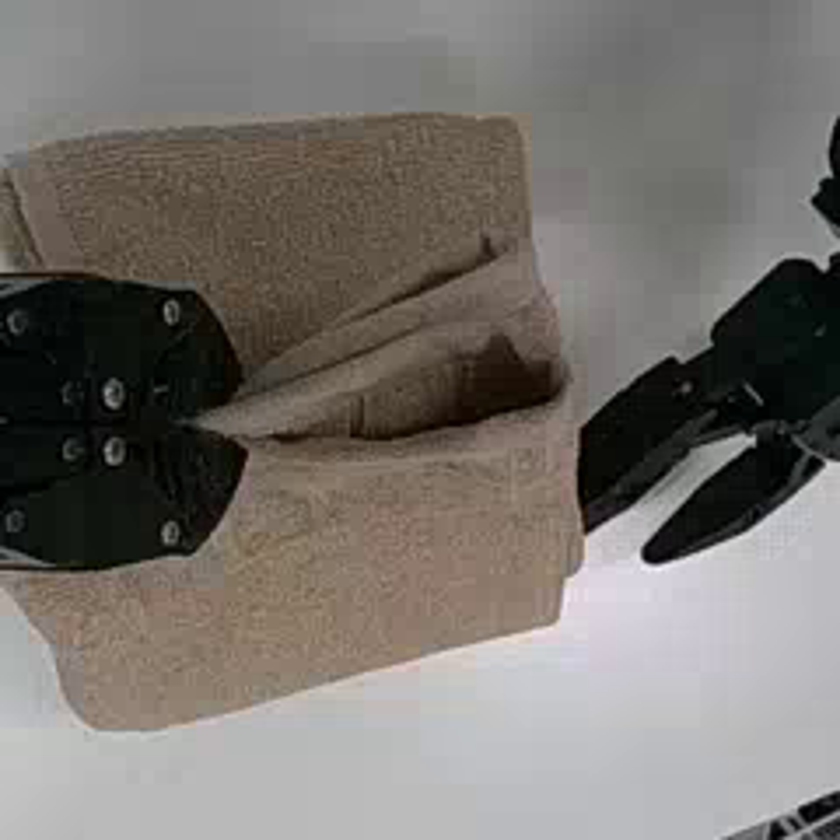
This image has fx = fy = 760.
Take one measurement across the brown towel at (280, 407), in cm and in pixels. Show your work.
True size ≈ 22.2 cm
Endpoints: (261, 128), (299, 686)
Apparent size = √((299 - 261)² + (686 - 128)²) = 559 px
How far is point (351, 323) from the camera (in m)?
0.28
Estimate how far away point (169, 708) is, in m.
0.30
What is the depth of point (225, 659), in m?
0.30
